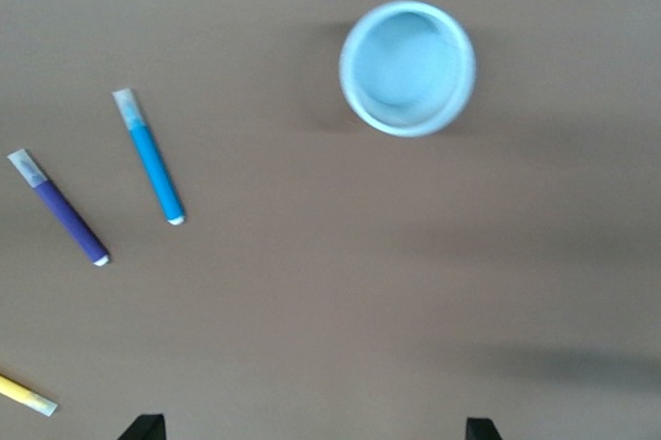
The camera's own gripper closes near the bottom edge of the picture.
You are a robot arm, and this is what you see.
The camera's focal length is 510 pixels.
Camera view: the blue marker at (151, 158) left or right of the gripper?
left
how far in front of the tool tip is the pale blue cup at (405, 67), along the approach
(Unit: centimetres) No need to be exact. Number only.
30
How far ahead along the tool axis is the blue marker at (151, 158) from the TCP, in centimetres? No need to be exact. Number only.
33
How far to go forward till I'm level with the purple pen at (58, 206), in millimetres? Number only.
344
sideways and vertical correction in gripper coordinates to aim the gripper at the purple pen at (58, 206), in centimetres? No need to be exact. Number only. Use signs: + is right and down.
(-28, -6)
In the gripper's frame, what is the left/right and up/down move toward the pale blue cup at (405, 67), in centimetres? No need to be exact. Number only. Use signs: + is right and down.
(6, -18)
